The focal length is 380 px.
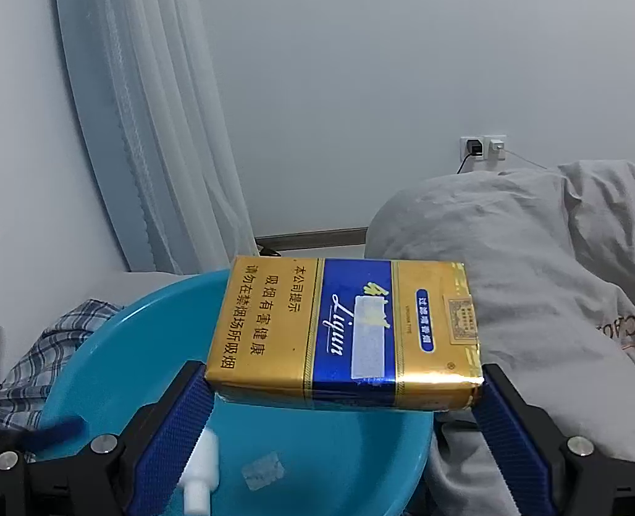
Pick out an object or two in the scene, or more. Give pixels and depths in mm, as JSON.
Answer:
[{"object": "gold carton", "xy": [347, 337], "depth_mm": 113}]

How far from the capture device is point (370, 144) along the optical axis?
1265mm

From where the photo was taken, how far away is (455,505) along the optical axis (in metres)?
0.182

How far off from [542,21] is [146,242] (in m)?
1.366

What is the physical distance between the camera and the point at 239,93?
3.988ft

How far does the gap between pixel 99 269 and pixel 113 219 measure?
12.4cm

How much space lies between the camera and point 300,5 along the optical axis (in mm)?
1025

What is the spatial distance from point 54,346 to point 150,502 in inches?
19.81

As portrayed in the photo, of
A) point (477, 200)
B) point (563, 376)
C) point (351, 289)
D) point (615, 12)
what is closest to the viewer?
point (351, 289)

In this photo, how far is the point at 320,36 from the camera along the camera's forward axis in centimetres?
107.8

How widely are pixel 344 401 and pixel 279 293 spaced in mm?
42

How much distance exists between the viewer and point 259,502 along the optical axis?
0.914ft

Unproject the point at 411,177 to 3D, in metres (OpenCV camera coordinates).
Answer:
(0.332, -0.288, 1.309)

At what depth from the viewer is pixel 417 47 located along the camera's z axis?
1054mm

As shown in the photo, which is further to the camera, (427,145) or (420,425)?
(427,145)

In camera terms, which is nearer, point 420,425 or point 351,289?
point 351,289

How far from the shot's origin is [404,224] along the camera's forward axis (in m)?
0.413

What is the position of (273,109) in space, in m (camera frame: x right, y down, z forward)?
(-0.156, -0.513, 1.237)
